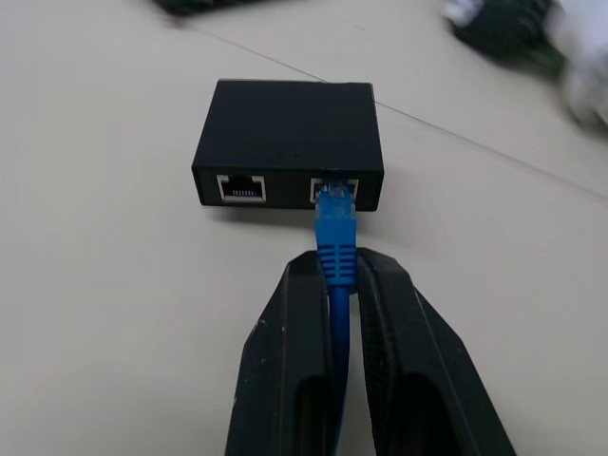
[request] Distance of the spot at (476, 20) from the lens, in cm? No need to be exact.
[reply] 22 centimeters.
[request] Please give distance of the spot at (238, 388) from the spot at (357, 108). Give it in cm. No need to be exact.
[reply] 10 centimeters.
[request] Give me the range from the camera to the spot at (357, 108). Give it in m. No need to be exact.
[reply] 0.13 meters.
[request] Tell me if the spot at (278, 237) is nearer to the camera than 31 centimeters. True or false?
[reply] True.
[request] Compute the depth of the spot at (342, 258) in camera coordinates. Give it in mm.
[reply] 93 millimeters.
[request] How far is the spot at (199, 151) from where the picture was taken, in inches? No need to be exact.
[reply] 4 inches.
